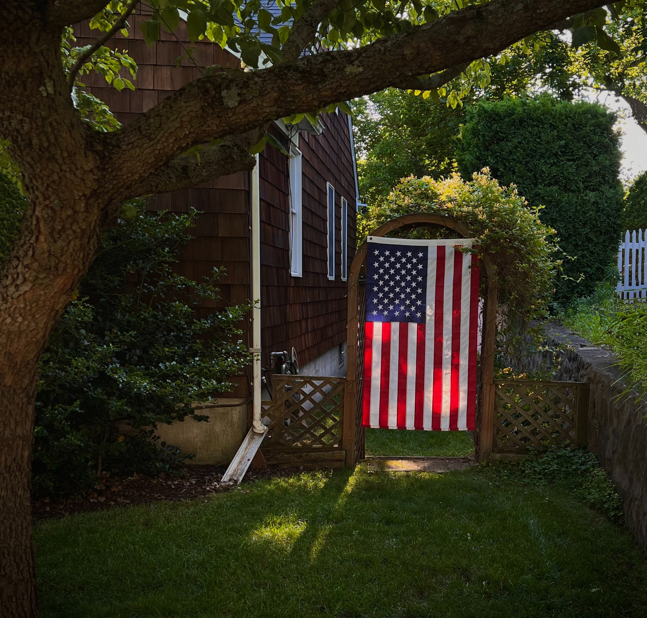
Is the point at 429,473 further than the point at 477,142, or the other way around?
the point at 477,142

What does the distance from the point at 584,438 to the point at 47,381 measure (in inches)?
185

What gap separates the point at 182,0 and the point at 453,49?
1.31 metres

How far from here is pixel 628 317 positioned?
5594mm

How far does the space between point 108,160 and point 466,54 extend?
1365 millimetres

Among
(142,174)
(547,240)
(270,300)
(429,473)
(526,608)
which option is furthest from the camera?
(547,240)

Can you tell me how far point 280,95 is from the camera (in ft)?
7.18

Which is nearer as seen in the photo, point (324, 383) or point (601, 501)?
point (601, 501)

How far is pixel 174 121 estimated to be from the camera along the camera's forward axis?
224cm

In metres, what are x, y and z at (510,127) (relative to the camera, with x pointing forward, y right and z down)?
(10.45, 3.27, -3.17)

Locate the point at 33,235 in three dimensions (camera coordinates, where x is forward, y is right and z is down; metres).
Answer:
(2.23, -1.08, -0.27)

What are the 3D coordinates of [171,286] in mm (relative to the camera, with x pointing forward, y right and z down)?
(5723, -1457, -218)

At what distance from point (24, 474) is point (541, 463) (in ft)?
15.0

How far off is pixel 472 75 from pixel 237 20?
281cm

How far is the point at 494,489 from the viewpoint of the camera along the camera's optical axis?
507 cm

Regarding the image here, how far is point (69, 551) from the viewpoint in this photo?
3.62 meters

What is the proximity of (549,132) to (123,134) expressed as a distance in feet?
31.1

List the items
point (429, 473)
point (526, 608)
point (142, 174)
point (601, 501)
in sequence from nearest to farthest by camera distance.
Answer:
point (142, 174) → point (526, 608) → point (601, 501) → point (429, 473)

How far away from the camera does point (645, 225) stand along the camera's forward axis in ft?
47.2

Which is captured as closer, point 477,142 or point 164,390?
point 164,390

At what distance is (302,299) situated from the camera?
8.48 metres

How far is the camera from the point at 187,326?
18.2ft

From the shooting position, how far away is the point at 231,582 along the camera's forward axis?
3.30 m
